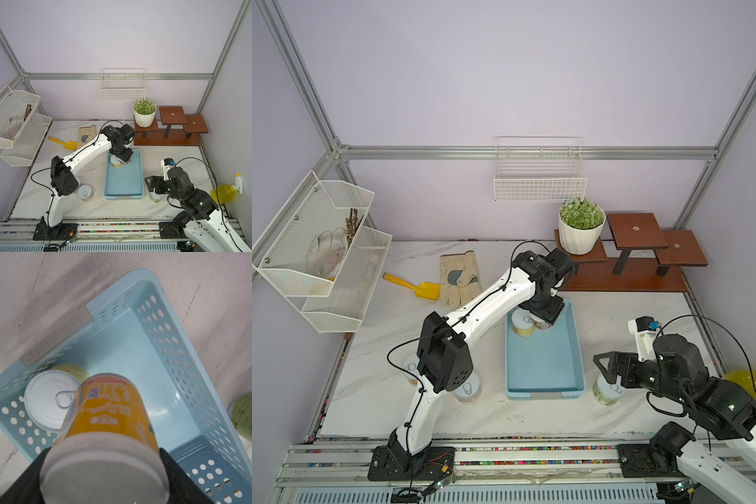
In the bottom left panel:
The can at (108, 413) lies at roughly 8 cm from the camera.
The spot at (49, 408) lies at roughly 16 cm from the camera.
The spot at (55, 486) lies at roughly 6 cm from the camera.
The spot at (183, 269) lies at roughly 21 cm from the camera.
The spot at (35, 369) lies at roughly 15 cm from the camera.
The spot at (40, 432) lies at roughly 18 cm from the camera.
